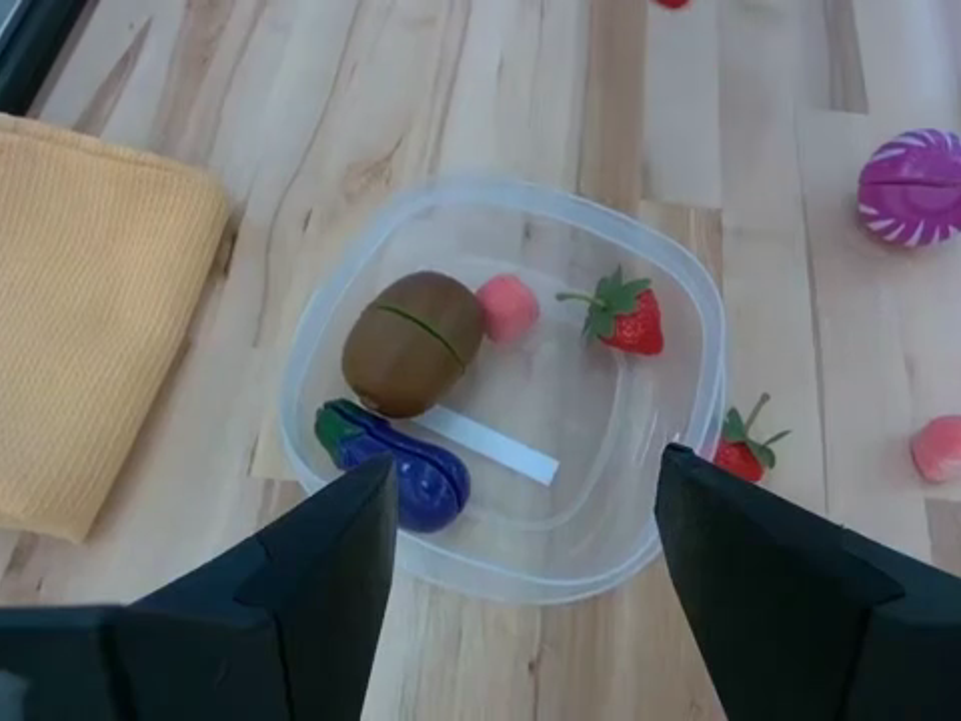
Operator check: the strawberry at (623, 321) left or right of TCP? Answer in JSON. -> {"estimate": "right"}
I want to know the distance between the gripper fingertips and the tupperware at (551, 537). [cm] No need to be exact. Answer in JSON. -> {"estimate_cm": 18}
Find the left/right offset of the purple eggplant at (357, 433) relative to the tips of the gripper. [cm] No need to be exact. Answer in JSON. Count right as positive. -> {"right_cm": -5}
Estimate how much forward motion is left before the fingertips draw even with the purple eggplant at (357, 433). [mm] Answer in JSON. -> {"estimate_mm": 145}
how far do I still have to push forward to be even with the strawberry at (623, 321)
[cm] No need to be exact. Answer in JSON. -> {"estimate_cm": 18}
